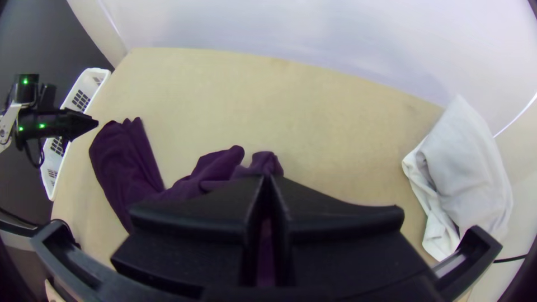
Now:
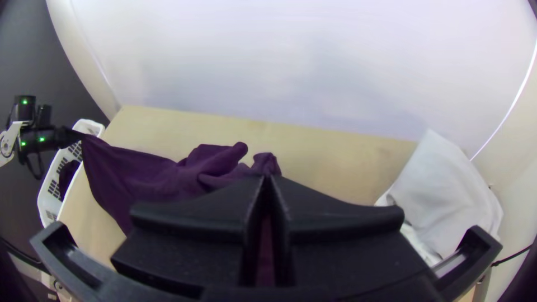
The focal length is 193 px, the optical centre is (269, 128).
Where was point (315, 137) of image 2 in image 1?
[342, 81]
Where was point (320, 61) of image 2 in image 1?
[351, 6]
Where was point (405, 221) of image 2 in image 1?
[431, 185]
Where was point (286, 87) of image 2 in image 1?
[311, 29]
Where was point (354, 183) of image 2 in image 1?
[381, 135]
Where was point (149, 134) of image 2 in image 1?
[157, 73]
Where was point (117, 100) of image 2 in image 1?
[124, 46]
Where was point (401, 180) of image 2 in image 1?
[433, 138]
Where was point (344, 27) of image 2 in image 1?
out of view
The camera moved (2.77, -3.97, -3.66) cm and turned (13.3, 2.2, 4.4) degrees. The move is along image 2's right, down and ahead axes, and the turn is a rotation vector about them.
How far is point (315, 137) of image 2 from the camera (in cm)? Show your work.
In image 1: (342, 81)
Lens distortion: too large to triangulate
Depth by eye ~ 42.7 cm
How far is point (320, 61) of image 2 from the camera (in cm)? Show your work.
In image 1: (351, 6)
Lens distortion: too large to triangulate
Depth by eye ~ 44.2 cm
